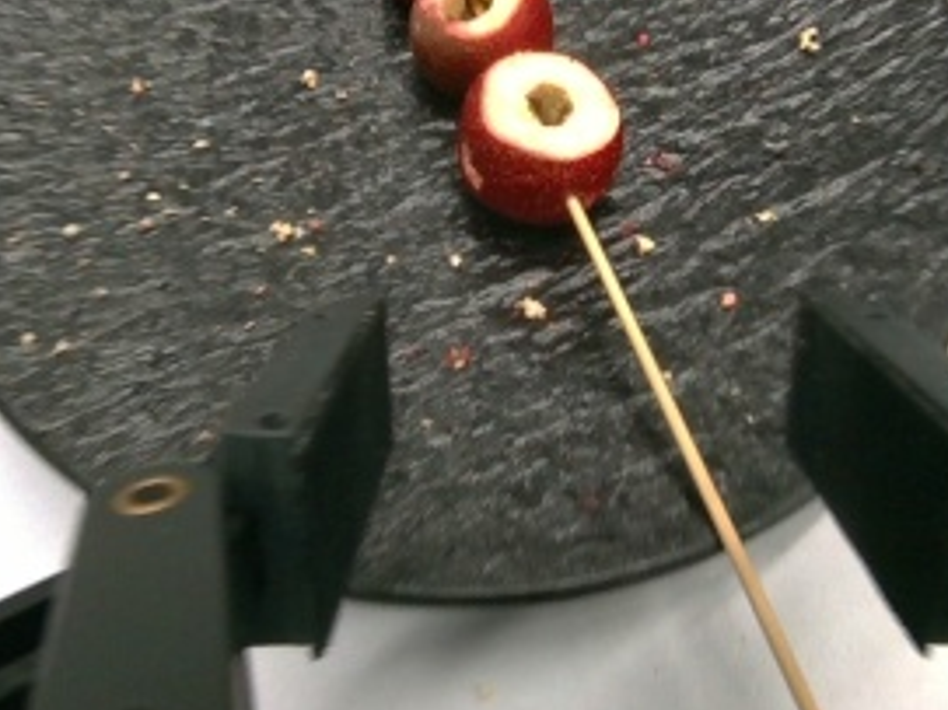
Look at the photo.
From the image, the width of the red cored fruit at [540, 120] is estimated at 29 mm.
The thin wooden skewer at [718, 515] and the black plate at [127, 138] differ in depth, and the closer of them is the thin wooden skewer.
